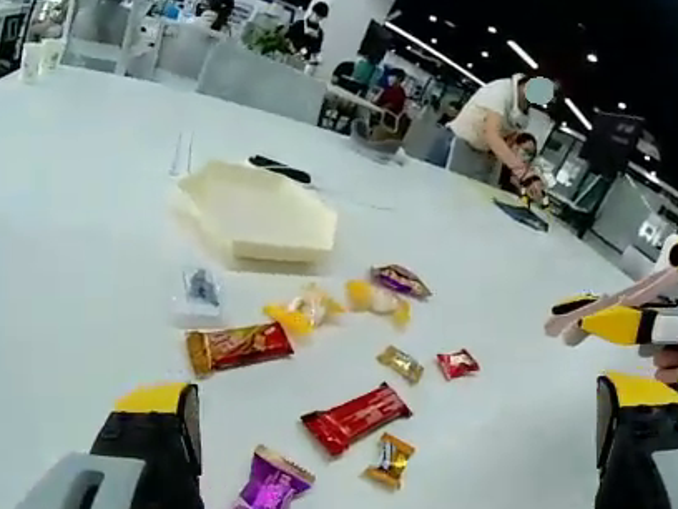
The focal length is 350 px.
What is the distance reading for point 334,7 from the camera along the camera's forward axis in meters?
4.387

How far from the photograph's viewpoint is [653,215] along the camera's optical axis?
3.778 m

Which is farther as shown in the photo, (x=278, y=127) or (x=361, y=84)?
(x=361, y=84)

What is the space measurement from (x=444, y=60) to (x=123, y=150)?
19.999ft

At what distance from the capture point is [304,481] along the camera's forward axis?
18.3 cm

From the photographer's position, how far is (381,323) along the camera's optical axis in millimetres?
371

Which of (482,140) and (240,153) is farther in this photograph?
(482,140)

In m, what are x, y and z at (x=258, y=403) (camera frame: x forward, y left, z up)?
(0.232, 0.060, -0.106)

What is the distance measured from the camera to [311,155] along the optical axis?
813mm

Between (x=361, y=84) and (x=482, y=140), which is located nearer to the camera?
(x=482, y=140)

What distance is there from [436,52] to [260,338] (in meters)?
6.314

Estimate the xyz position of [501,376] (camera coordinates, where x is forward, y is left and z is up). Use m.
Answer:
(0.354, -0.179, -0.144)

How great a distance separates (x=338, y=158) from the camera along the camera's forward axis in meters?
0.877

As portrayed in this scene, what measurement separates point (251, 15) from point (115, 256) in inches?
255.47

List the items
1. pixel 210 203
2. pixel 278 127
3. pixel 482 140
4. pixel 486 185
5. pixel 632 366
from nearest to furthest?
1. pixel 210 203
2. pixel 632 366
3. pixel 278 127
4. pixel 482 140
5. pixel 486 185

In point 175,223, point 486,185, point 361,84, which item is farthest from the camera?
point 361,84

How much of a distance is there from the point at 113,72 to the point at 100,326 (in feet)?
6.473

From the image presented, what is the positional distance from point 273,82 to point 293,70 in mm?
93

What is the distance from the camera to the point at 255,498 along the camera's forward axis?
0.156m

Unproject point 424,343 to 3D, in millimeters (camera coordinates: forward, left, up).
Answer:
(367, -91, -98)

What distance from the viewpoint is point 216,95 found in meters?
0.994

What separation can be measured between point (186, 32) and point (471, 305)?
202.2 centimetres

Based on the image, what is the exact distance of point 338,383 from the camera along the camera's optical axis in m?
0.278
